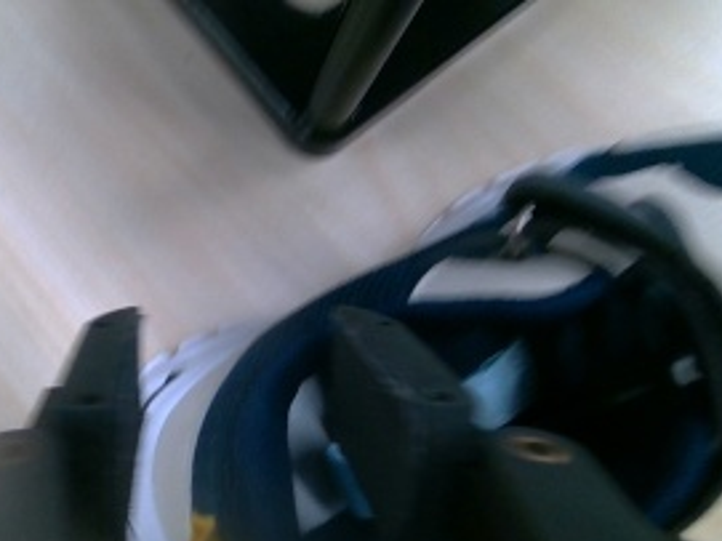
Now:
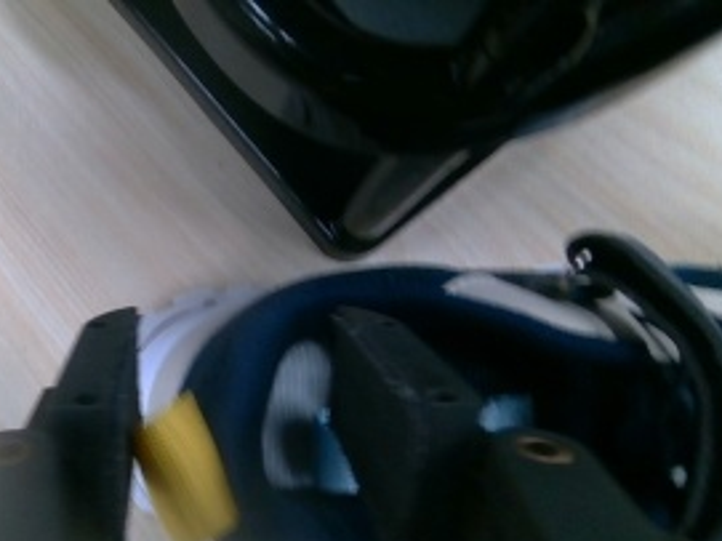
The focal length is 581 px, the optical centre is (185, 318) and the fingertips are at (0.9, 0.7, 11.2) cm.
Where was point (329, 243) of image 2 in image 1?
[300, 137]
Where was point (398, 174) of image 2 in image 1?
[364, 41]
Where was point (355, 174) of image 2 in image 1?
[323, 46]
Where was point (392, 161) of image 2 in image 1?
[359, 17]
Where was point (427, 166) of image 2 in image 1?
[391, 26]
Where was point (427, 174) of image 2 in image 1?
[390, 36]
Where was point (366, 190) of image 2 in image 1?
[332, 66]
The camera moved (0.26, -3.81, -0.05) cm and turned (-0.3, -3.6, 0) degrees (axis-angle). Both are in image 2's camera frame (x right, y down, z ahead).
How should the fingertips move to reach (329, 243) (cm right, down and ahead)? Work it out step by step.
Match in image 1: (300, 137)
Lens distortion: small
Without the rotation = (300, 137) rotated by (0.3, 3.6, 0) degrees = (339, 131)
Parallax in y = 131 - 243 = -112 px
Pixels from centre = 131 - 318 = -187 px
Depth = (focal length × move down - pixels from centre × move ahead) / parallax = (581 × (-3.81) - (-187) × (-0.05)) / (-112) = (-2213.61 - 9.35) / (-112) = -2222.96 / (-112) = 19.8 cm
Right of the camera = (x - centre x) × depth / focal length = (329 - 185) × 19.8 / 581 = 4.9 cm
Down from the camera = (y - centre y) × depth / focal length = (243 - 318) × 19.8 / 581 = -2.6 cm
From the fingertips = (right, down, depth) - fingertips = (4.9, -2.6, 19.8) - (0.9, 0.7, 11.2) = (4.0, -3.3, 8.6) cm
Is that point where the fingertips would close? no
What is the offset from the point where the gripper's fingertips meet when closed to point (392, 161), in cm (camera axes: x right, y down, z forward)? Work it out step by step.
Match in image 1: (359, 17)
Lens distortion: small
Without the rotation = (359, 17) rotated by (0.3, 3.6, 0) degrees = (400, 7)
Parallax in y = 7 - 161 = -154 px
Pixels from centre = 7 - 318 = -311 px
Depth = (focal length × move down - pixels from centre × move ahead) / parallax = (581 × (-3.81) - (-311) × (-0.05)) / (-154) = (-2213.61 - 15.55) / (-154) = -2229.16 / (-154) = 14.5 cm
Right of the camera = (x - centre x) × depth / focal length = (392 - 185) × 14.5 / 581 = 5.2 cm
Down from the camera = (y - centre y) × depth / focal length = (161 - 318) × 14.5 / 581 = -3.9 cm
From the fingertips = (right, down, depth) - fingertips = (5.2, -3.9, 14.5) - (0.9, 0.7, 11.2) = (4.3, -4.6, 3.3) cm
Is that point where the fingertips would close? no
